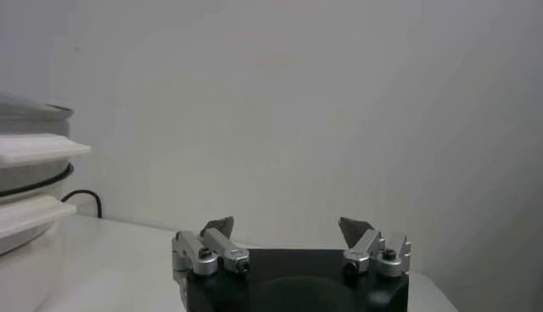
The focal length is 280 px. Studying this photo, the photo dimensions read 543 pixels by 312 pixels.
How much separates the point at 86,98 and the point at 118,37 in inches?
5.39

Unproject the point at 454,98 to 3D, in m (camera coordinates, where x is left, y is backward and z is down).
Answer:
(-0.305, -0.474, -0.103)

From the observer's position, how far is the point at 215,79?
522mm

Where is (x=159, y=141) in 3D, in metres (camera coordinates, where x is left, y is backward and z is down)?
(0.224, -0.543, -0.035)

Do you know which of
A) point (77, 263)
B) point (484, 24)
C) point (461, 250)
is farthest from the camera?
point (461, 250)

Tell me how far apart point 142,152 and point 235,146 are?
186 millimetres

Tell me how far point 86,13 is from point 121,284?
50.4 centimetres

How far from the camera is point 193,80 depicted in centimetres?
52.8

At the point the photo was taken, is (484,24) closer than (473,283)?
Yes

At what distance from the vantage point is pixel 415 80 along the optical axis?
47.7cm

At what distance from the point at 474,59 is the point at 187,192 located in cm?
55.9

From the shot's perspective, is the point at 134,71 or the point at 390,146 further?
the point at 134,71

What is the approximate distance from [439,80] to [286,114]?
0.266 metres

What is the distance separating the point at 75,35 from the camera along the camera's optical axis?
1.786 feet

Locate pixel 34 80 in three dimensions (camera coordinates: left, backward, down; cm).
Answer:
(48.4, -56.2, -16.0)

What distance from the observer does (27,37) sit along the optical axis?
1.820 feet

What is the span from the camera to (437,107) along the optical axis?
0.478 metres

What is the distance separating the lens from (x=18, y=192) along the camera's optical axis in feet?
0.781

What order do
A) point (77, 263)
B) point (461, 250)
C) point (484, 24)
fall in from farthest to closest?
point (461, 250), point (484, 24), point (77, 263)

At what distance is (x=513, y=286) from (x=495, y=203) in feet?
0.521

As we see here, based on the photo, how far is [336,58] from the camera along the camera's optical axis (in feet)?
1.602

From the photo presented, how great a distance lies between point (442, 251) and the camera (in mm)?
505

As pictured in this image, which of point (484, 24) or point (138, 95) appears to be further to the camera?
point (138, 95)
